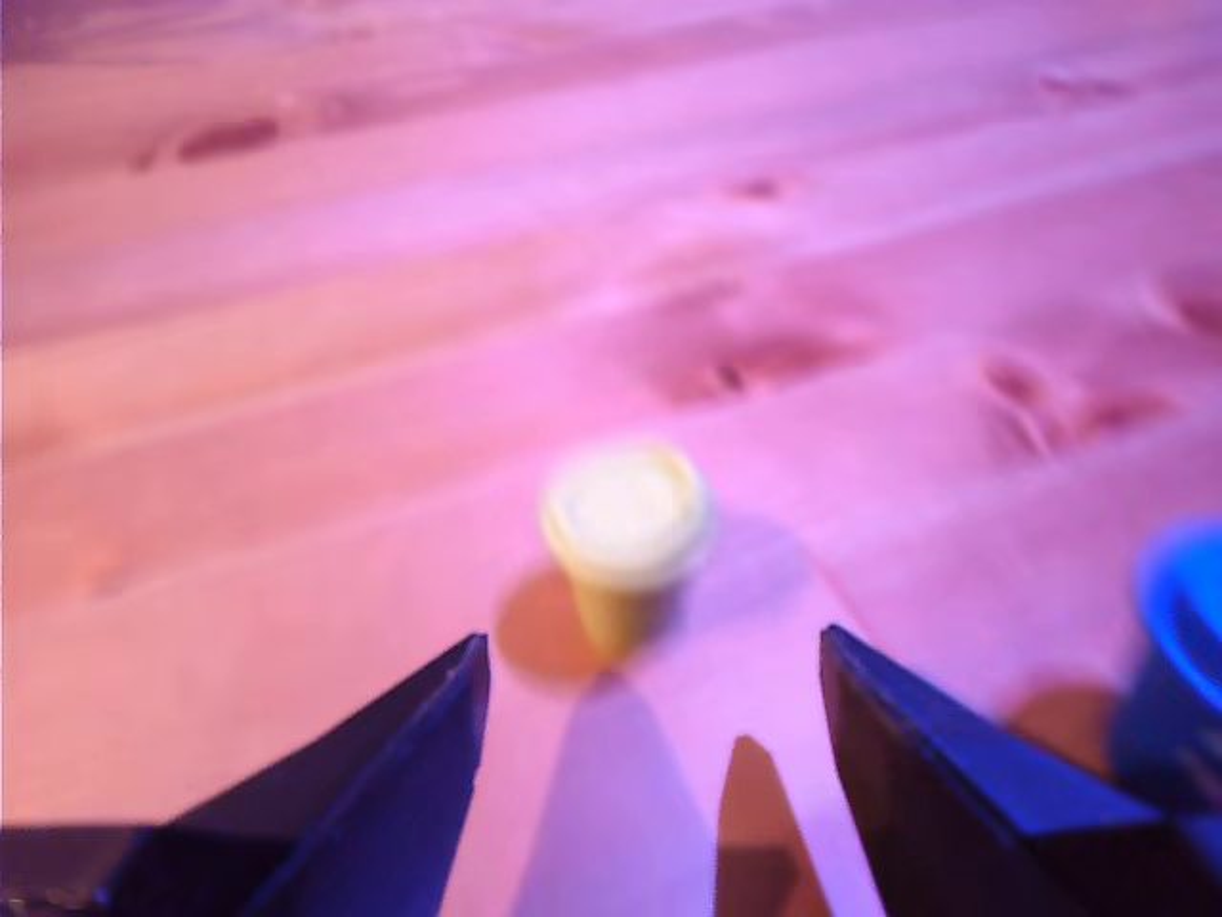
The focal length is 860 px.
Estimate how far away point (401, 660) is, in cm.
16.5
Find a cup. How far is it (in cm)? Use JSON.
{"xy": [625, 507], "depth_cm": 14.7}
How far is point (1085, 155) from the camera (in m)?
0.30
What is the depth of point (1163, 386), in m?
0.21
